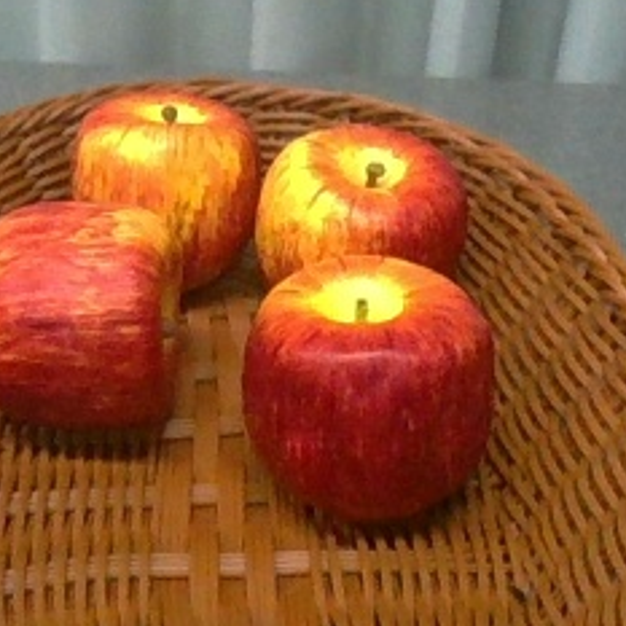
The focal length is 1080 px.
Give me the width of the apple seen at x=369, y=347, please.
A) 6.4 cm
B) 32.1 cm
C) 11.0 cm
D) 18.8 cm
A
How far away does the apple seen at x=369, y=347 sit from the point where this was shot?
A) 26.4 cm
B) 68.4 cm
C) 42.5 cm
A
